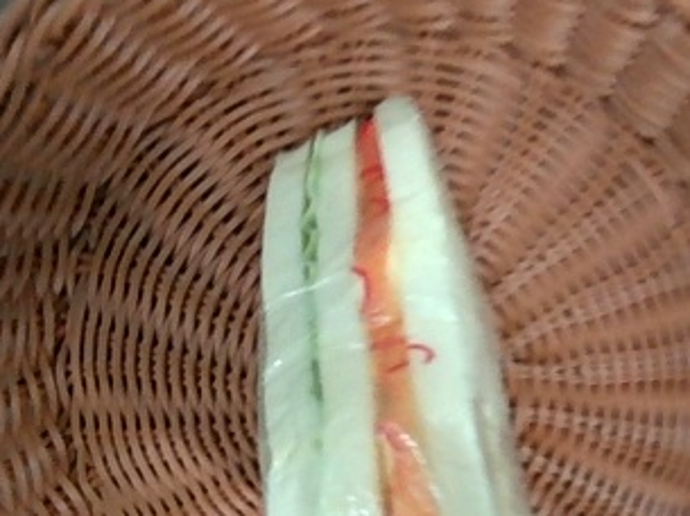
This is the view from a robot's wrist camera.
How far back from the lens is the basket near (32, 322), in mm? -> About 289 millimeters
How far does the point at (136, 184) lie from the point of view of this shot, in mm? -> About 289 millimeters
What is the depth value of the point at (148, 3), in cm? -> About 24.9 centimeters
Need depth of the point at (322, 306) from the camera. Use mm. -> About 218 millimeters
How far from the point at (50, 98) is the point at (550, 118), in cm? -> About 14.6 centimeters
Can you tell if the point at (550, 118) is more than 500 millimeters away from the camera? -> No
